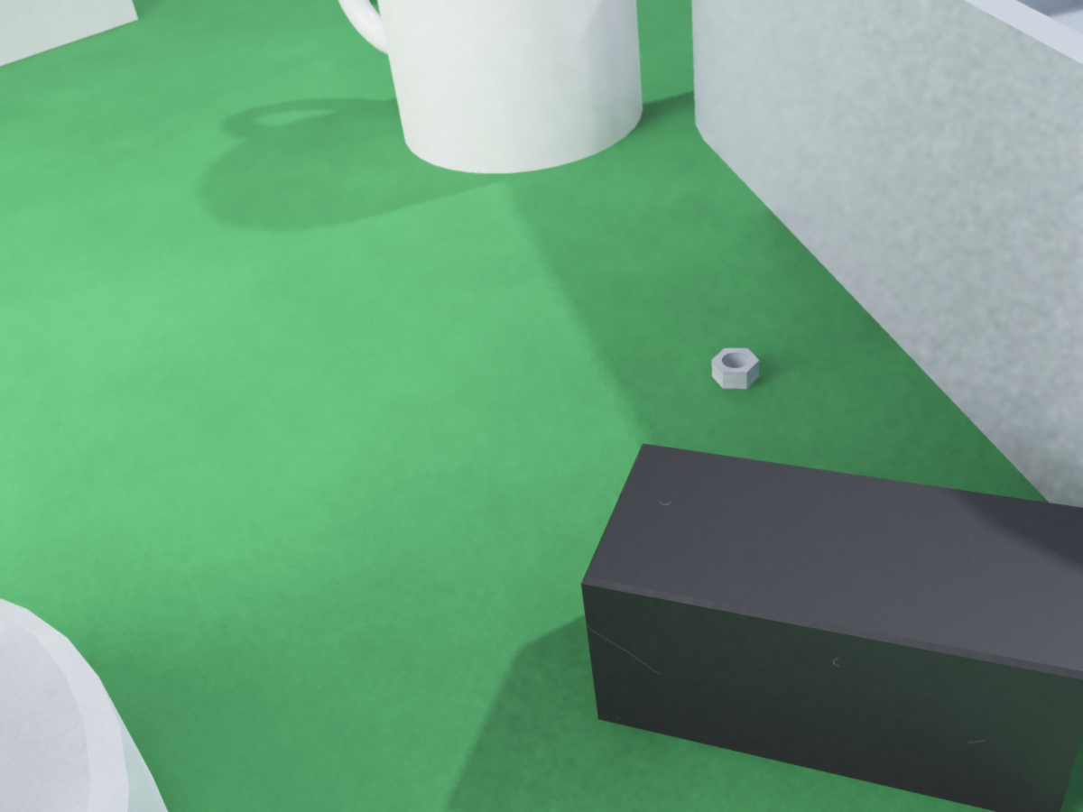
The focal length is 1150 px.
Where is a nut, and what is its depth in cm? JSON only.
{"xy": [735, 368], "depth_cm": 27.0}
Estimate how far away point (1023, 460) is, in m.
0.237
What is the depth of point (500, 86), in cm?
35.6
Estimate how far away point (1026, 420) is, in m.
0.232
